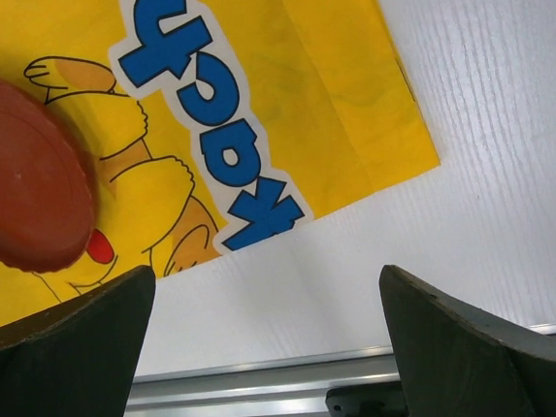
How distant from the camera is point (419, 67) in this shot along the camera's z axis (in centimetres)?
22.2

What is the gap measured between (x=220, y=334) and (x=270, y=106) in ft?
0.70

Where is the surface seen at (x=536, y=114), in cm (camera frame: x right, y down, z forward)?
(14.8, -5.4, 21.9)

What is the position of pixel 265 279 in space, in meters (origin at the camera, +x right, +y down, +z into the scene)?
(-0.010, 0.059, 0.311)

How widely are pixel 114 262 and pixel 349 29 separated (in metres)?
0.27

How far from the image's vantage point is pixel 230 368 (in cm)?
36.6

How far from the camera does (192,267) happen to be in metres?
0.32

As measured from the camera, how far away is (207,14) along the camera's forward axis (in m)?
0.23

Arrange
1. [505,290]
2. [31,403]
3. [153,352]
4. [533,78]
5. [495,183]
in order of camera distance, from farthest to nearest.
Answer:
[153,352]
[505,290]
[495,183]
[533,78]
[31,403]

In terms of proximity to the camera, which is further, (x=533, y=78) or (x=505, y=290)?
(x=505, y=290)

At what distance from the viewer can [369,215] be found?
0.877 ft

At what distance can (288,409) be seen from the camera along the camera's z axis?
368 mm

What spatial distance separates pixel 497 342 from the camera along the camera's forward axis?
0.246ft

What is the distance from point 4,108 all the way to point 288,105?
0.734ft

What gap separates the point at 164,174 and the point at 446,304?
0.771 feet

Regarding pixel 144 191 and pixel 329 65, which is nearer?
pixel 329 65

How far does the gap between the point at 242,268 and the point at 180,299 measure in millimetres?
73

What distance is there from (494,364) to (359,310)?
237 mm

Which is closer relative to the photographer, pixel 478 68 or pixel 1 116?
pixel 478 68

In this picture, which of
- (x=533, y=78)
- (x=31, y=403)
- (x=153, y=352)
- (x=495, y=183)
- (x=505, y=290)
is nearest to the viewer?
(x=31, y=403)

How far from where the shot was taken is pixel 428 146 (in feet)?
0.78

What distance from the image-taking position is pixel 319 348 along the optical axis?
0.33 m

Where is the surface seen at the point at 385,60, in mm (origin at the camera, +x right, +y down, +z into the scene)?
(63, -86, 224)
